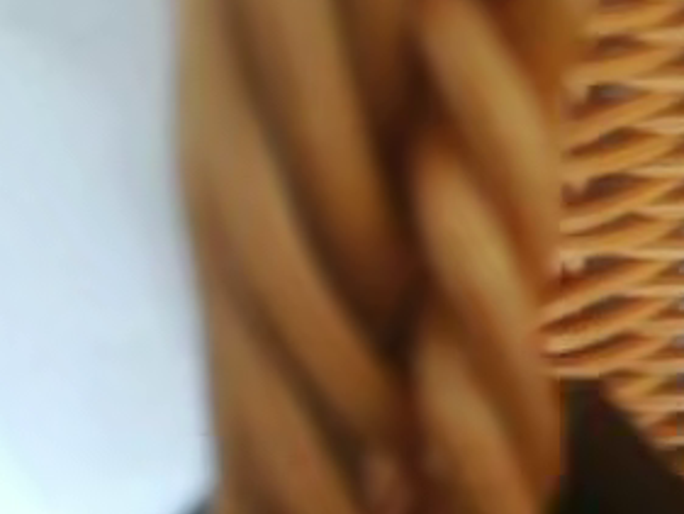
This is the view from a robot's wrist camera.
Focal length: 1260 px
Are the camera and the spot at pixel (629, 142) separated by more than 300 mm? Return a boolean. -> False
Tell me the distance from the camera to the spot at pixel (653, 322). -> Roughly 161 mm
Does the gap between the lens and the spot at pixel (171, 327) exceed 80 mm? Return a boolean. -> True
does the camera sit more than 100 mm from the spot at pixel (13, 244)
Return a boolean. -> True
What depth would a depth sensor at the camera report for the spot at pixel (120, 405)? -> Roughly 164 mm
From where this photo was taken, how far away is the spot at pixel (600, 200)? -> Roughly 152 mm
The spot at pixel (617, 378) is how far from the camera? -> Roughly 164 mm
